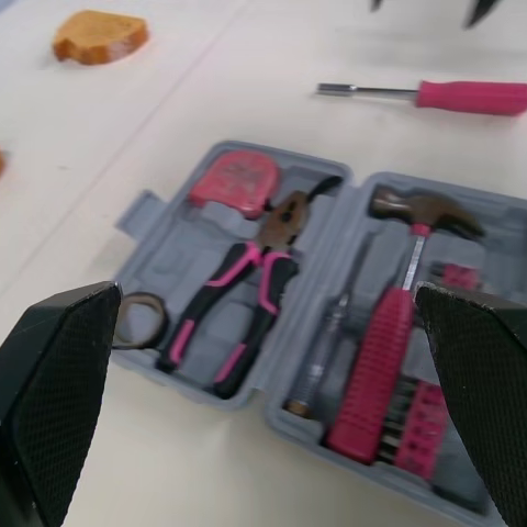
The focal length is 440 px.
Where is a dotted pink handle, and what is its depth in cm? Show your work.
Pixel: (469, 98)
Endpoints: (475, 112), (476, 82)
Span in pixels = sqrt((476 - 475)^2 + (112 - 82)^2) = 30 px
Real span: about 2.4 cm
Distance from the camera = focal length * real span / span in pixels = 440 * 2.4 / 30 = 35.2 cm
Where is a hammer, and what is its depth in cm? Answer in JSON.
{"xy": [355, 434], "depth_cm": 21.9}
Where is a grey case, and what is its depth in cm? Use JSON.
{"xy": [183, 238], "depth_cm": 32.1}
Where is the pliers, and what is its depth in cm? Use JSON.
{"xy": [267, 253], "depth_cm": 29.7}
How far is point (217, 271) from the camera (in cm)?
29.4
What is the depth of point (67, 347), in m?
0.070
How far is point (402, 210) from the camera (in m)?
0.295
